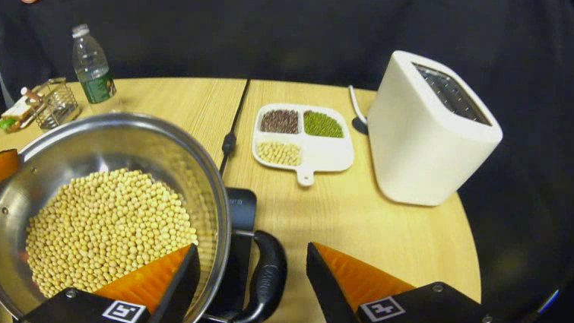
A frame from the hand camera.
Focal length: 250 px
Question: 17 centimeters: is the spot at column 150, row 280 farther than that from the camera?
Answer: No

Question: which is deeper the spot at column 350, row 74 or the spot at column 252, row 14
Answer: spot at column 350, row 74

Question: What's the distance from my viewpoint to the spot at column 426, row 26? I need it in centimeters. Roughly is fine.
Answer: 40

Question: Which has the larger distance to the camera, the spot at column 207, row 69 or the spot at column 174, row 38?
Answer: spot at column 207, row 69

